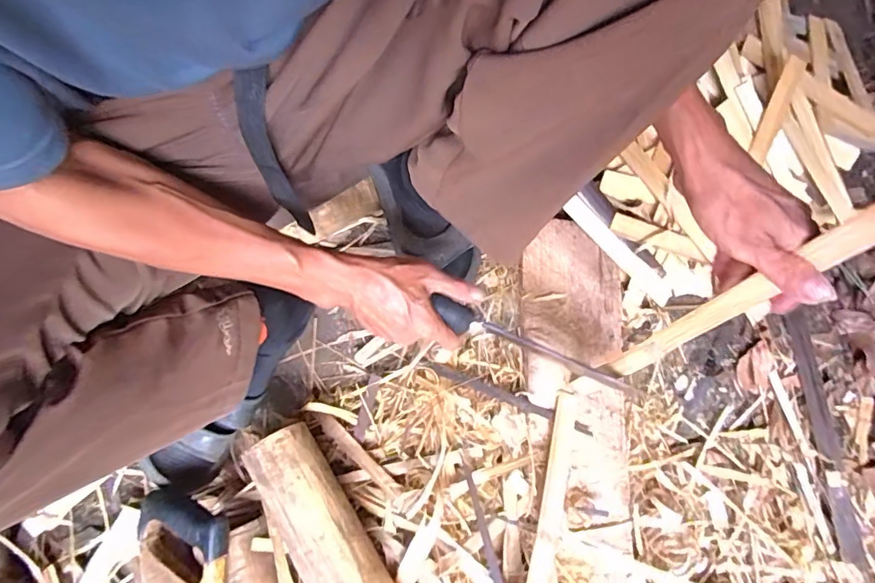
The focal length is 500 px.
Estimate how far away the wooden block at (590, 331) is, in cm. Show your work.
Edges: (565, 219), (580, 526)
Real size ≈ 37.7 cm
Apparent size = √((580 − 565)² + (526 − 219)²) = 307 px
Distance = focal length × real size / apparent size = 500 × 37.7 / 307 = 61.4 cm
